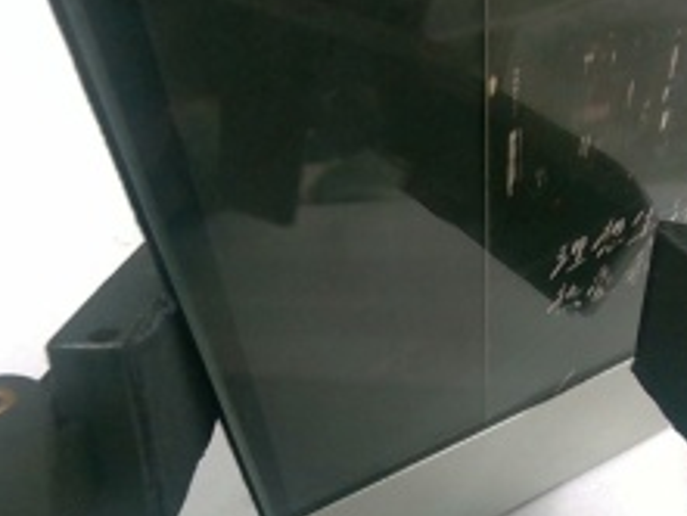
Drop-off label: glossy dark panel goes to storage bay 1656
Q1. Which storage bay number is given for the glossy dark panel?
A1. Bay 1656

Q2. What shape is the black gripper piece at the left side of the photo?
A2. Blocky, with squared edges

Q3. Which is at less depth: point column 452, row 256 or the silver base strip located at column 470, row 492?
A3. Of point column 452, row 256 and the silver base strip located at column 470, row 492, nearest the camera position is point column 452, row 256.

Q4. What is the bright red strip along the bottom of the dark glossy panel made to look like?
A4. The strip along the bottom of the panel is silver-grey, not bright red.

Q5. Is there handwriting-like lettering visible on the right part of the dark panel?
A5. Yes, there is.

